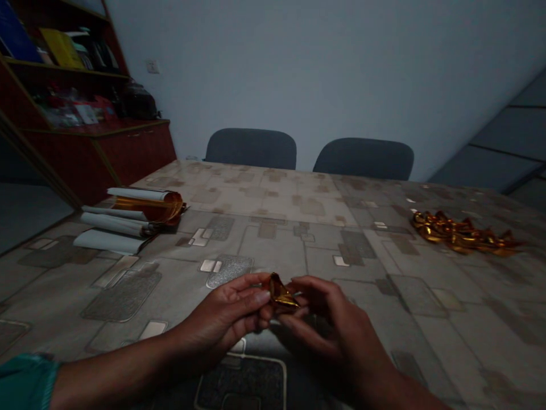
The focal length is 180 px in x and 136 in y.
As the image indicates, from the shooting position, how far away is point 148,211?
0.374 metres

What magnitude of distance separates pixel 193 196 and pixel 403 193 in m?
0.701

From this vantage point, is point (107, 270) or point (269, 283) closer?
point (269, 283)

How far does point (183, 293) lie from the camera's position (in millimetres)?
258

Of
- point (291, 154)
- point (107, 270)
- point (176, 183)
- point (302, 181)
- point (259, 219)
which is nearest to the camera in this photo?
point (107, 270)

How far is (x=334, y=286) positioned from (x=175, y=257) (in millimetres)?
264

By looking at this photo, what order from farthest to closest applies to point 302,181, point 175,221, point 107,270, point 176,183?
point 302,181 > point 176,183 > point 175,221 > point 107,270

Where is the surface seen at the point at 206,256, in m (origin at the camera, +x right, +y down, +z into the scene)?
(-0.122, 0.124, 0.319)

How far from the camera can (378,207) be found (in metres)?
0.553

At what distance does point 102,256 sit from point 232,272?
23.1 centimetres

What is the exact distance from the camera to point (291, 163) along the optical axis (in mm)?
824

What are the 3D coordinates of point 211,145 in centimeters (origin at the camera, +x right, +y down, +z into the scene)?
(-27.3, -35.2, 76.7)

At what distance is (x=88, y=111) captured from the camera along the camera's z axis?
1.034 metres

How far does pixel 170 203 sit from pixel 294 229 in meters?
0.292

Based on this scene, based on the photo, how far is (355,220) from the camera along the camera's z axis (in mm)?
482

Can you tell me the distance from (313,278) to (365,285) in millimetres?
177

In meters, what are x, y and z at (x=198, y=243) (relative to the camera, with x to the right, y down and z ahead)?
(-0.147, 0.100, 0.344)

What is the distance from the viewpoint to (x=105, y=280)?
25.6cm

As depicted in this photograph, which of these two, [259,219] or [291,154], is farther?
[291,154]

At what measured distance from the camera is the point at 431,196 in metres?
0.666

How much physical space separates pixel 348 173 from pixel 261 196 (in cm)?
45.8

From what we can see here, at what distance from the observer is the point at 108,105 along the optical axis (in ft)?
3.977

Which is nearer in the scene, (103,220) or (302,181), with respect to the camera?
(103,220)
